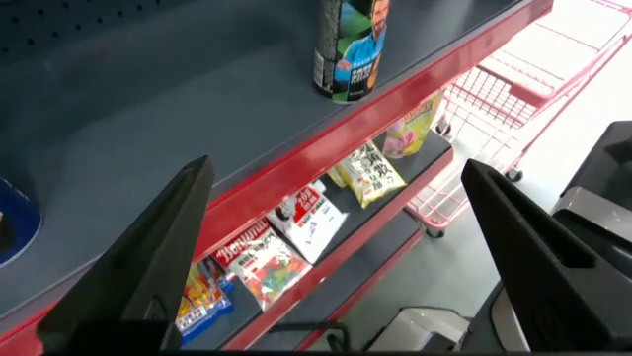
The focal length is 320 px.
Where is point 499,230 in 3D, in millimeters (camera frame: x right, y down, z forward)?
(58, 15, 102)

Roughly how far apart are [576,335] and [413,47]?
1.220ft

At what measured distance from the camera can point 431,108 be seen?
0.765 meters

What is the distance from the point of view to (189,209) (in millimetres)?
103

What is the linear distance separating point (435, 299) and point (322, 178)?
0.713m

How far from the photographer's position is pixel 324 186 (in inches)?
29.36

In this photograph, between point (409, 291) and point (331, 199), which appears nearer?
point (331, 199)

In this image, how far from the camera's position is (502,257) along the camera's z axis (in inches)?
3.97

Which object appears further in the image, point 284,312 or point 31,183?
point 284,312

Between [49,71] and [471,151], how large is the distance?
1.505 m

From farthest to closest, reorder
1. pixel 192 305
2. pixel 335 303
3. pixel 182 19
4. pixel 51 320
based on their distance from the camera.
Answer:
pixel 335 303 > pixel 192 305 > pixel 182 19 > pixel 51 320

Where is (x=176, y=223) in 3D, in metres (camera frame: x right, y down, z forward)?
(-0.040, 0.012, 0.093)

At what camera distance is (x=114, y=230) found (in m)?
0.237

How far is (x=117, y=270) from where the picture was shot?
7.7cm

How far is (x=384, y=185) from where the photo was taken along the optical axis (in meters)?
0.759

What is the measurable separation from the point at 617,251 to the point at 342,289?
0.765 metres

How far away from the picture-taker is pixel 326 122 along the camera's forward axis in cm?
30.9
